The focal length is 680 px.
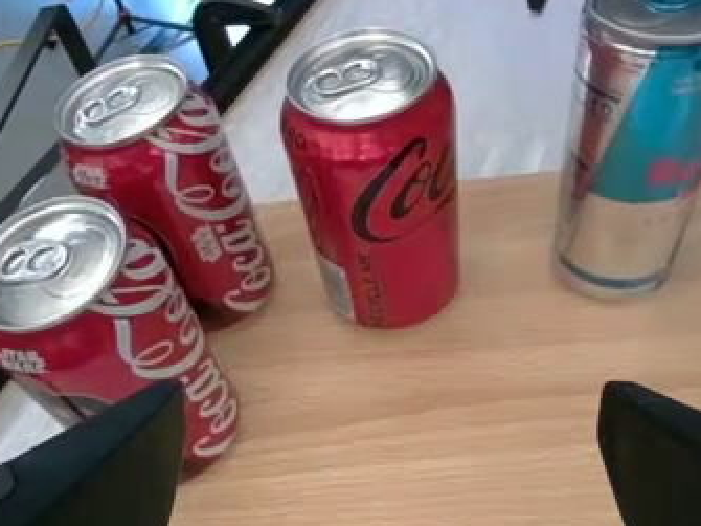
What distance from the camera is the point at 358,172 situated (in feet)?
0.798

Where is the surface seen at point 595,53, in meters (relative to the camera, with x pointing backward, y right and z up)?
(-0.235, 0.082, 0.070)

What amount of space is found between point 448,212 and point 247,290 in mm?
103

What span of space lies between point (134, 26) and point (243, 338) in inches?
88.95

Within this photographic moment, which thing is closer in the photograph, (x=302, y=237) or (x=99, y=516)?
(x=99, y=516)

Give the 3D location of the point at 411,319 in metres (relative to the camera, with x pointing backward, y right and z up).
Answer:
(-0.312, 0.027, -0.026)

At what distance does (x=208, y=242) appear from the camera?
0.285 meters

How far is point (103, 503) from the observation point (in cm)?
7.5

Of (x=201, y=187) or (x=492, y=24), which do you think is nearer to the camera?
(x=201, y=187)

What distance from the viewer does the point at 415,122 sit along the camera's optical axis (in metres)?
0.237

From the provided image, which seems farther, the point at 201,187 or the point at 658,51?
the point at 201,187

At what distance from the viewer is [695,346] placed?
291 millimetres

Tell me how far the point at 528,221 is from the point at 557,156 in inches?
4.41

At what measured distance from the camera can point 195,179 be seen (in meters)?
0.264

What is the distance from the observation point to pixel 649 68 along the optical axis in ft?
0.737

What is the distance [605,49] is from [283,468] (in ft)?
0.653

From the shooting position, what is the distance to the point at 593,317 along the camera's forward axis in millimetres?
308

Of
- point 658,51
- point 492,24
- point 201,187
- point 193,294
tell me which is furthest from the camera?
point 492,24

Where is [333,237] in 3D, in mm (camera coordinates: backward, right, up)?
(-274, -7, 10)

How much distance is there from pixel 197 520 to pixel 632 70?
233mm

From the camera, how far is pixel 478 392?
292mm

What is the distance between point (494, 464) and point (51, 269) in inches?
7.16

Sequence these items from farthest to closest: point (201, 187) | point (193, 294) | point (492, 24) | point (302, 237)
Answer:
point (492, 24)
point (302, 237)
point (193, 294)
point (201, 187)
